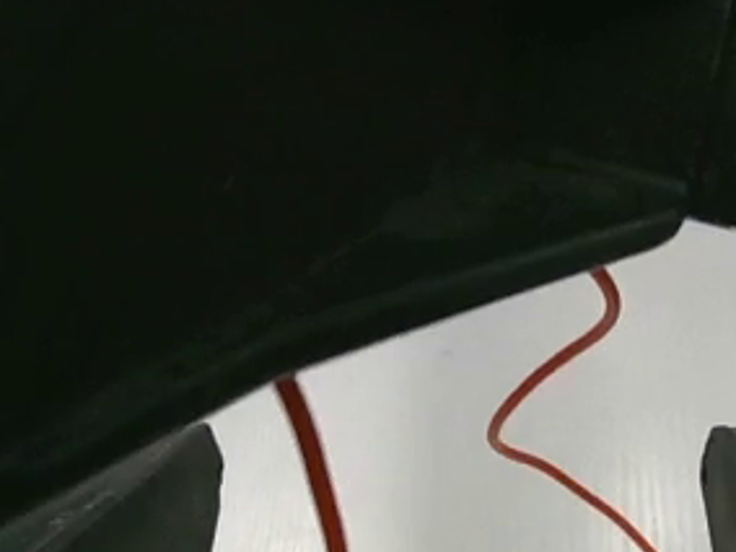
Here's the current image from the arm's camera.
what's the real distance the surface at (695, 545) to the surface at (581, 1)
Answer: 14.2 in.
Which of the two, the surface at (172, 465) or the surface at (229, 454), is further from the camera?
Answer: The surface at (229, 454).
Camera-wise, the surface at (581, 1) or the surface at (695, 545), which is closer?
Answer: The surface at (581, 1).
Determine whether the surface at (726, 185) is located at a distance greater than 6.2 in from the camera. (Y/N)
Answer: N.
